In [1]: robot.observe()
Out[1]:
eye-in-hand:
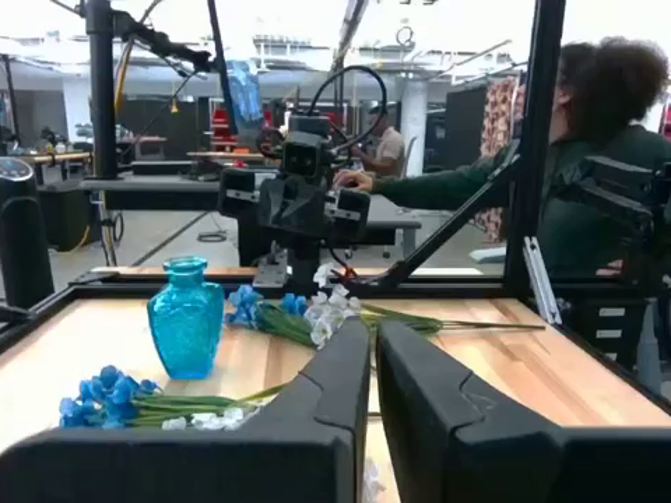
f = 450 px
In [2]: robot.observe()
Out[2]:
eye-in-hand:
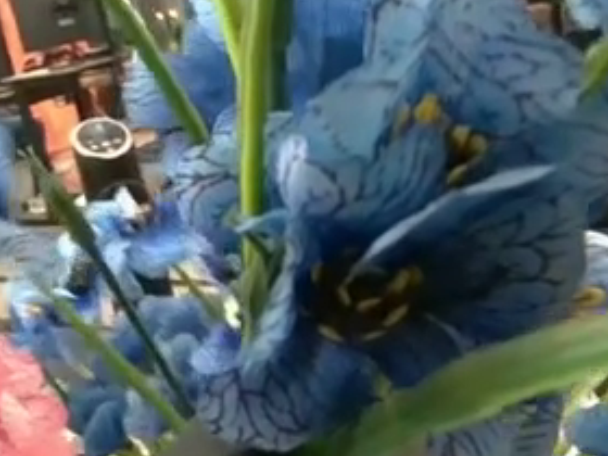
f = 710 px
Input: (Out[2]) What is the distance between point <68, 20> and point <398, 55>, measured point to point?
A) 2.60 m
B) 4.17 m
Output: B
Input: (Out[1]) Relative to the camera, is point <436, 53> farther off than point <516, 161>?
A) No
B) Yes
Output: B
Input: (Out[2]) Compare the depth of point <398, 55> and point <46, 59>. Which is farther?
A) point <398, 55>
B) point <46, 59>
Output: B
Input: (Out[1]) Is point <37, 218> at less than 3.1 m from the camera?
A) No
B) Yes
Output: B
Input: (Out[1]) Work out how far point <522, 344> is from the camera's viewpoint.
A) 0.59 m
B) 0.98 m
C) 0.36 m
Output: A
